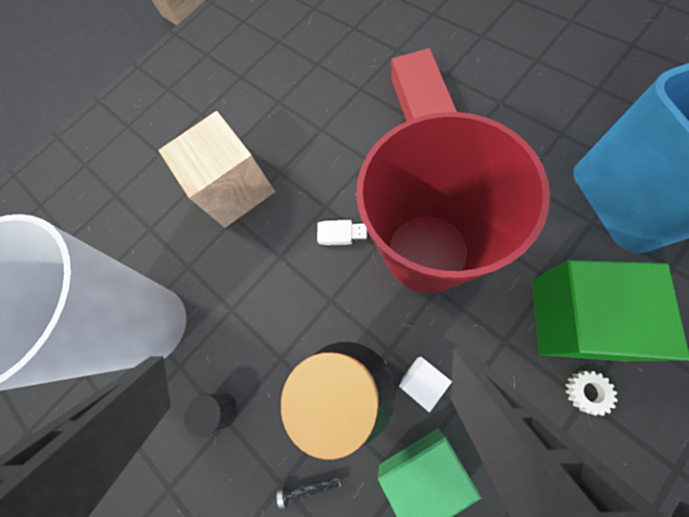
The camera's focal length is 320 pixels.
How far forward must the end effector still travel before its fingertips come level with the block near (609, 312)?
3.1 inches
Sighting down the gripper, is the cup near (87, 315) within 2 inches of that line? True or false?
False
For alignment with the plug near (340, 233), how much vertical motion in the tool frame does the gripper need?
Up 0.8 inches
